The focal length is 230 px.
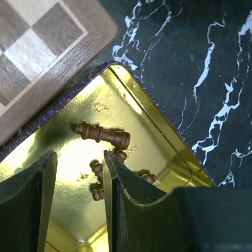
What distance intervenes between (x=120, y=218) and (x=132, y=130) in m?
0.170

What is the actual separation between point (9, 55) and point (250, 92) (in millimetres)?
261

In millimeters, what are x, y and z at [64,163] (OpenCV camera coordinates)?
(-62, 38, 222)

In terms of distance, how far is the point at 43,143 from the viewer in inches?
8.29

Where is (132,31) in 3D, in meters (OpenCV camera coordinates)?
(0.005, -0.091, 0.225)

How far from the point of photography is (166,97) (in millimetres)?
250

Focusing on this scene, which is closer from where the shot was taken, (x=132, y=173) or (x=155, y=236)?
(x=155, y=236)

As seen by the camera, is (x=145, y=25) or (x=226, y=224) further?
(x=145, y=25)

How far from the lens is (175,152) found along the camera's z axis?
10.25 inches

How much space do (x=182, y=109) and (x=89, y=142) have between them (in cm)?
10.8

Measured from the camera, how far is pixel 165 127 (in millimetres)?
228

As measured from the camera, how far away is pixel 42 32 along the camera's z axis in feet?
0.572

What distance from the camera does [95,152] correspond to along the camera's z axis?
0.231 metres

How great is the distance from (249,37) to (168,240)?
28.5cm

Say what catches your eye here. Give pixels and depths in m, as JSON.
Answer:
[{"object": "gold tray", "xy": [119, 100], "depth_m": 0.227}]

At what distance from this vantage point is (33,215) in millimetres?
84

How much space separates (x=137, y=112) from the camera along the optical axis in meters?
0.237
